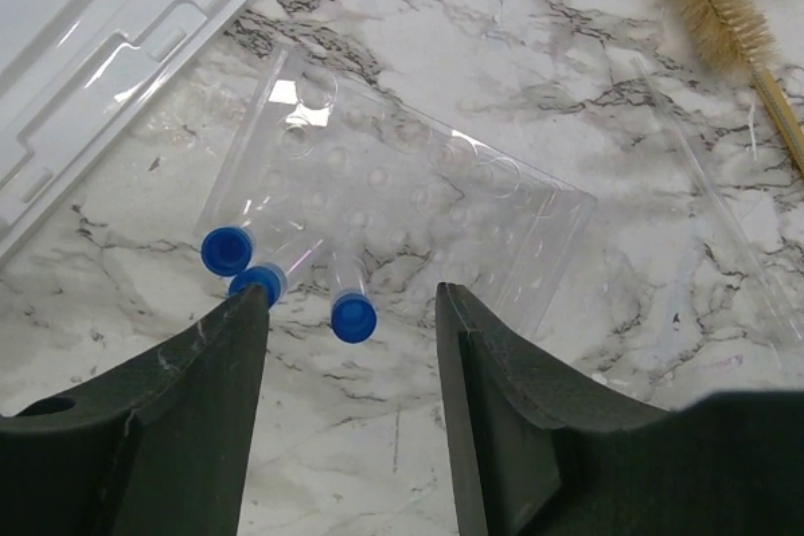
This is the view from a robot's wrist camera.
The axial distance from the jaws to the white lid at (10,69) is 0.098 m.
For alignment with the white lid at (10,69), the direction of travel is left.
